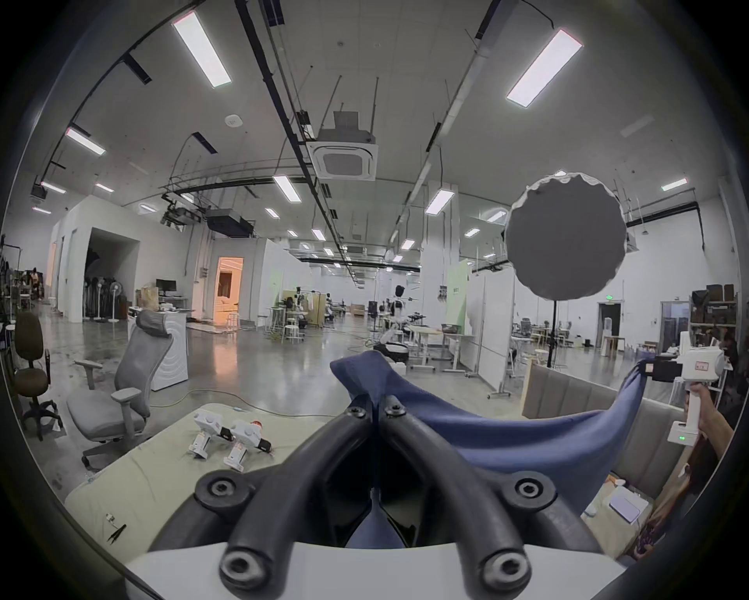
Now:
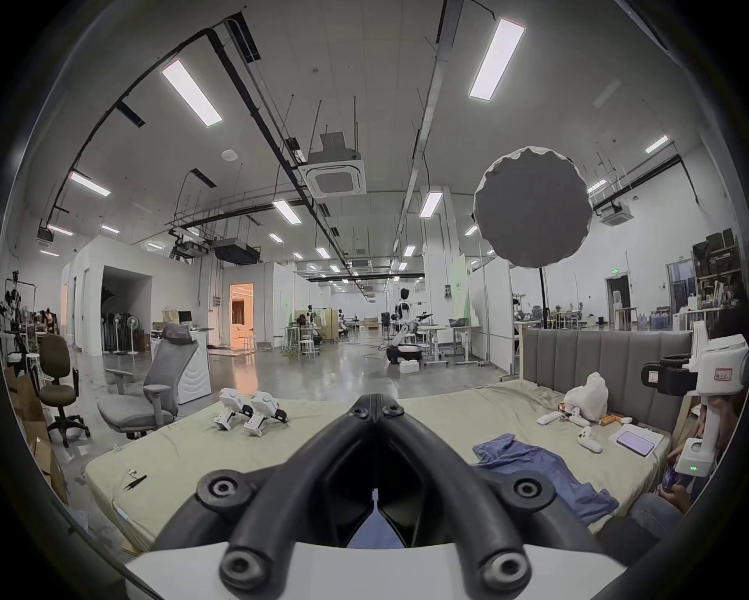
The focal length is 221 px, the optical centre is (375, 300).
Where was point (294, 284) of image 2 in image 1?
[285, 264]
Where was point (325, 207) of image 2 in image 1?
[327, 188]
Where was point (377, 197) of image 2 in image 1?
[382, 185]
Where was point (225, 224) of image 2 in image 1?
[221, 194]
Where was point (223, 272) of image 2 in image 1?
[213, 243]
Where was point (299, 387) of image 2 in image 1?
[280, 376]
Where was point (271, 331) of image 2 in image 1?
[256, 310]
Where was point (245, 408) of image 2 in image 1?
[223, 431]
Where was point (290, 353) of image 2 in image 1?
[273, 336]
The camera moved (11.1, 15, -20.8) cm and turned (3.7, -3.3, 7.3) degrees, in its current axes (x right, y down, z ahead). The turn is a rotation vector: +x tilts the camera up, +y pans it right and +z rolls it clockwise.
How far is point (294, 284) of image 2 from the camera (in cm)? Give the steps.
In image 1: (285, 264)
Lens distortion: small
Corrected for the turn = (285, 264) rotated by (-3.7, 3.3, -7.3) degrees = (297, 290)
Disparity in y = 290 - 284 = 6 px, too small to triangulate
Estimated depth ≈ 712.8 cm
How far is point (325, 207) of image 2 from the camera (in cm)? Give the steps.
In image 1: (327, 188)
Lens distortion: too large to triangulate
Estimated depth ≈ 715.6 cm
